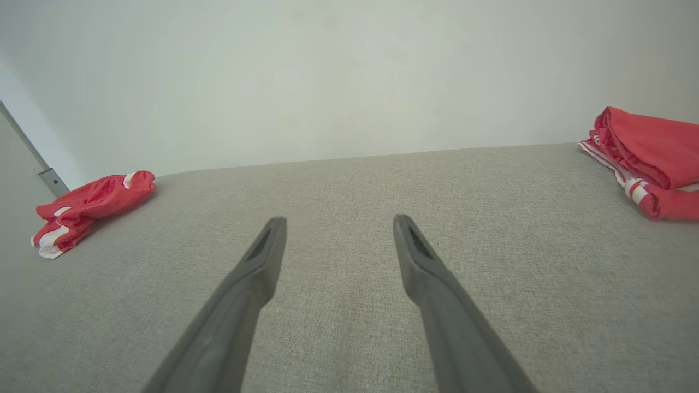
Query: If I'm looking through this camera, how far away is the spot at pixel (190, 286)? [centimeters]
Result: around 24.3 cm
Query: What is the distance between the camera and the spot at pixel (350, 331)? [centimeters]
Result: around 18.0 cm
Query: Between the spot at pixel (194, 153) and the spot at pixel (534, 17), which is at greater depth?
Result: the spot at pixel (194, 153)
Query: Between the spot at pixel (350, 331) and the spot at pixel (364, 194), how far is it? [centimeters]
Result: around 17.5 cm
